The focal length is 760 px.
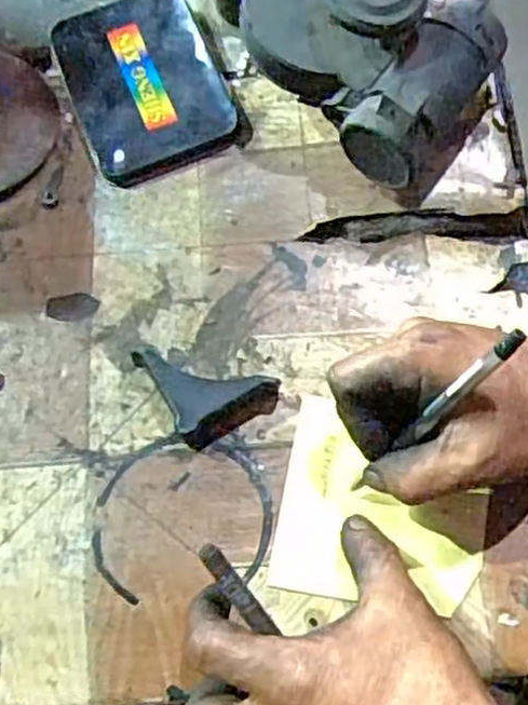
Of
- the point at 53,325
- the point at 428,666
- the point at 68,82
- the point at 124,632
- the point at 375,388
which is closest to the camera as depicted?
the point at 428,666

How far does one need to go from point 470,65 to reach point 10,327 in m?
0.30

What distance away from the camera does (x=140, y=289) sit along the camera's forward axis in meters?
0.45

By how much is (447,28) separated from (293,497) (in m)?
0.28

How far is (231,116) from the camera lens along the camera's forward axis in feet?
1.60

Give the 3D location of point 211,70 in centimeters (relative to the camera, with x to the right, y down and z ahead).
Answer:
(-3.3, -18.2, 49.3)

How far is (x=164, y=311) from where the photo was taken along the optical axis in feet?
1.47

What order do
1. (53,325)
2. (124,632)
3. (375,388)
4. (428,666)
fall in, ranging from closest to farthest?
(428,666)
(375,388)
(124,632)
(53,325)

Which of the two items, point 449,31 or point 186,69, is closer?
point 449,31

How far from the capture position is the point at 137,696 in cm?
38.0

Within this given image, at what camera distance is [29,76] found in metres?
0.51

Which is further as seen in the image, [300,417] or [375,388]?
[300,417]

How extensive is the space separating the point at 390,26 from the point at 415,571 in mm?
288

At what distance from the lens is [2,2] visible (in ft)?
1.81

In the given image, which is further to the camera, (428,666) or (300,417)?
(300,417)

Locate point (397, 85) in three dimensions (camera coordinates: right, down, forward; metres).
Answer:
(0.074, -0.147, 0.413)

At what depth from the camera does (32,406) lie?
433 mm

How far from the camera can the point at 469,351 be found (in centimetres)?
33.7

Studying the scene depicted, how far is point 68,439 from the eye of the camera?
1.387ft

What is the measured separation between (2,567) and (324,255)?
244mm

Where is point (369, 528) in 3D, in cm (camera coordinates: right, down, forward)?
(5.3, 8.8, 37.5)

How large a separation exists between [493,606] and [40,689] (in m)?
0.23
